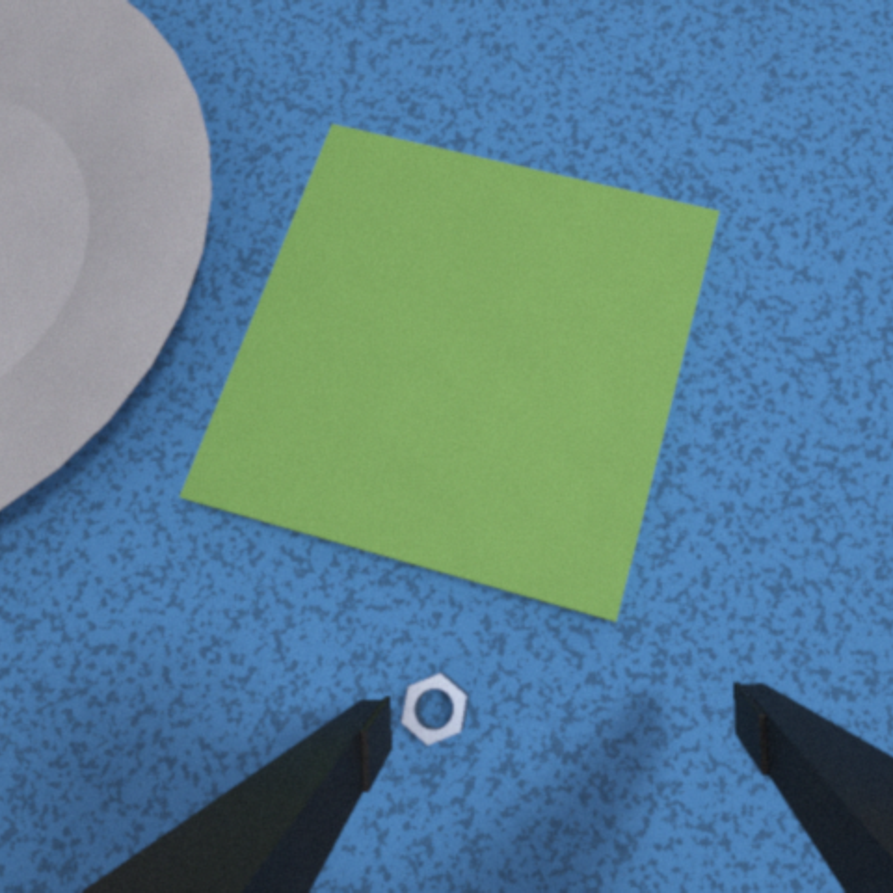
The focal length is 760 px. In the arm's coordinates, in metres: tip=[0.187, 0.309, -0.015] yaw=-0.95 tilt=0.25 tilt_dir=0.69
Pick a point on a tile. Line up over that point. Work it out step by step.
Tile: pixel (462, 369)
Going straight down, the gripper lands at: (564, 702)
Gap right in the picture ≈ -0.021 m
Gap up in the picture ≈ 0.079 m
Picture right, in the arm's axes = (cos(yaw), sin(yaw)) = (cos(-0.95), sin(-0.95)) = (0.582, -0.813)
Picture up, in the arm's axes = (-sin(yaw), cos(yaw)) = (0.813, 0.582)
Move = gap right × picture right + gap up × picture up = -0.021 × (0.582, -0.813) + 0.079 × (0.813, 0.582) = (0.052, 0.063) m
New position = tip + move = (0.187, 0.309) + (0.052, 0.063) = (0.239, 0.372) m
Length of the move = √(0.052² + 0.063²) = 0.082 m
Lined up to begin with (within 0.02 m)? 0.082 ≥ 0.02, so no
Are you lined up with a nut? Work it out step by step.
Nut: pixel (417, 719)
Going straight down, the gripper lands at: (564, 702)
Gap right in the picture ≈ -0.032 m
Gap up in the picture ≈ -0.002 m
Picture right, in the arm's axes = (cos(yaw), sin(yaw)) = (cos(-0.95), sin(-0.95)) = (0.582, -0.813)
Picture up, in the arm's axes = (-sin(yaw), cos(yaw)) = (0.813, 0.582)
Move = gap right × picture right + gap up × picture up = -0.032 × (0.582, -0.813) + (-0.002) × (0.813, 0.582) = (-0.020, 0.025) m
New position = tip + move = (0.187, 0.309) + (-0.020, 0.025) = (0.167, 0.334) m
Length of the move = √((-0.020)² + 0.025²) = 0.032 m
Lined up (within 0.02 m)? 0.032 ≥ 0.02, so no
